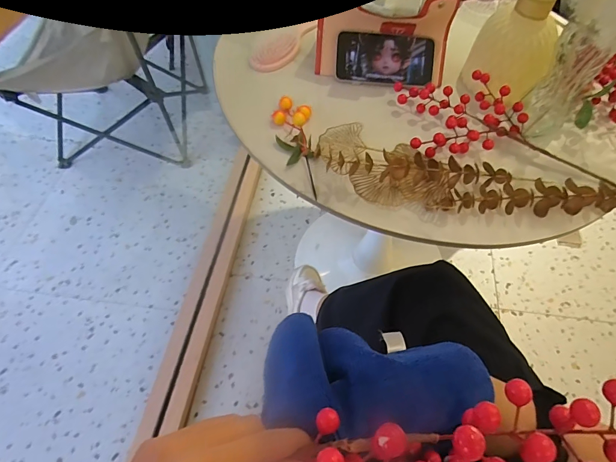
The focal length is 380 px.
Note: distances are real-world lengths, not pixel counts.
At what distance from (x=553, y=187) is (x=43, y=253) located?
1388 mm

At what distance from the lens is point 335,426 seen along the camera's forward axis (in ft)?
0.709

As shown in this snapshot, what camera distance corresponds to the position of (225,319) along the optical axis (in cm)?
109.3

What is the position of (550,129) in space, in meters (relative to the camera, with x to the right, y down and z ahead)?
(0.357, -0.150, 0.530)

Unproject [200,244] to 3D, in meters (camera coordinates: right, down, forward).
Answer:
(-0.342, 0.043, 1.265)

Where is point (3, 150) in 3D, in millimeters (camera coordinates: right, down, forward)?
(-1121, -300, 1526)

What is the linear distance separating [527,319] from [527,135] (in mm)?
795

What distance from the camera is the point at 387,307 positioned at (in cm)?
52.0

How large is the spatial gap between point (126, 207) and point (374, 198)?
1.120 metres

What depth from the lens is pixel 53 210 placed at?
4.465 feet

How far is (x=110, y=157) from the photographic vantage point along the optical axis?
1.476 metres

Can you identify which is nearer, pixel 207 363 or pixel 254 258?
pixel 207 363

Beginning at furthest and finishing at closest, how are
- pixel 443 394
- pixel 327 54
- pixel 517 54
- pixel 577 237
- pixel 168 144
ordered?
pixel 168 144, pixel 577 237, pixel 327 54, pixel 517 54, pixel 443 394

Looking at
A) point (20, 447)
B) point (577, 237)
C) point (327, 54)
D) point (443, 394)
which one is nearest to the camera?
point (443, 394)

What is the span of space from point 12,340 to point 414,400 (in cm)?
122.5

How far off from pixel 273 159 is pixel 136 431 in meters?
0.816

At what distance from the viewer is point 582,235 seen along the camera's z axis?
1.219 m

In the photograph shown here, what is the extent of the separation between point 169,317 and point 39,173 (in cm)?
79.6

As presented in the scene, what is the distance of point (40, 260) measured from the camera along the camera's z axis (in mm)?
1250

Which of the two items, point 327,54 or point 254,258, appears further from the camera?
point 254,258

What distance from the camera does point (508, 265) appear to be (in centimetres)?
118.6

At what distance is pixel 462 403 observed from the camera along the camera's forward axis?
250 millimetres

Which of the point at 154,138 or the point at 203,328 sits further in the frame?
the point at 154,138
